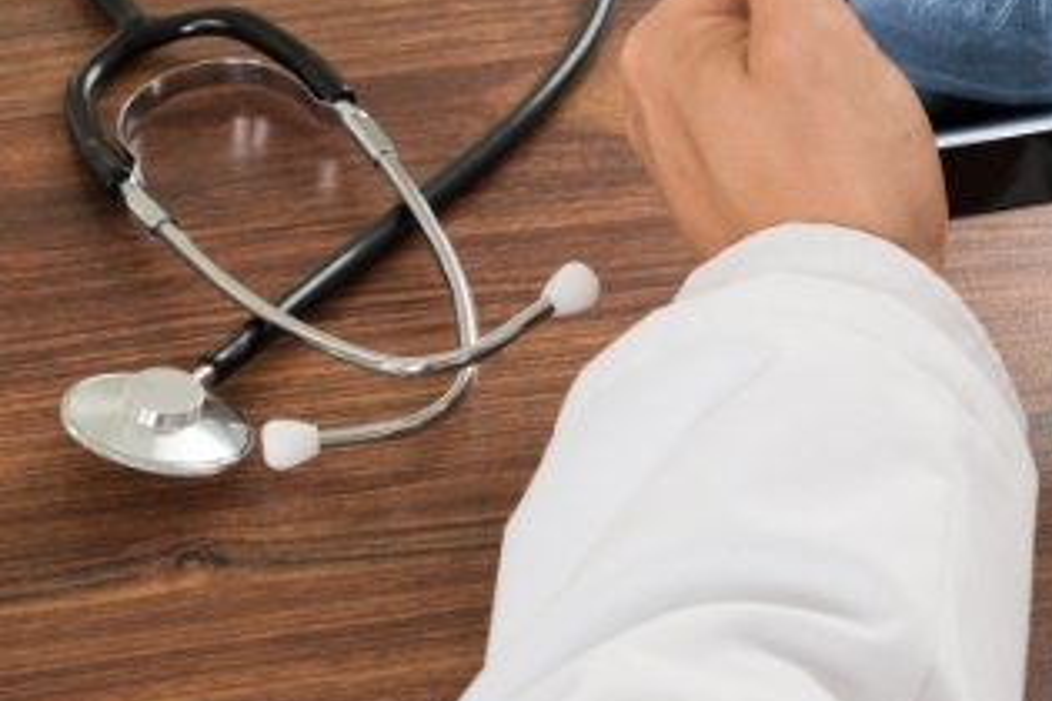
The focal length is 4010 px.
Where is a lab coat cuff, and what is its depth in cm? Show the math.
Position in the image: (859, 272)
Endpoints: (733, 245), (1013, 382)
Span in the image = √((1013 - 733)² + (382 - 245)²) = 312 px
Physical span ≈ 7.9 cm
Distance = focal length × physical span / span in the image = 4010 × 7.9 / 312 = 101.5 cm
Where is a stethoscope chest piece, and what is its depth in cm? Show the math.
Position in the image: (155, 422)
Endpoints: (61, 402), (252, 445)
Span in the image = √((252 - 61)² + (445 - 402)²) = 196 px
Physical span ≈ 5.2 cm
Distance = focal length × physical span / span in the image = 4010 × 5.2 / 196 = 106.4 cm
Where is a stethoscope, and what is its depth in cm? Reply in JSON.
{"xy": [322, 91], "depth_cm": 113.4}
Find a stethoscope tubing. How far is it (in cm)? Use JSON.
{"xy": [275, 35], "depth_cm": 114.5}
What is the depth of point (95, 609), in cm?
105.2
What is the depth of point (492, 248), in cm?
113.4
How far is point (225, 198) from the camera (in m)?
1.14
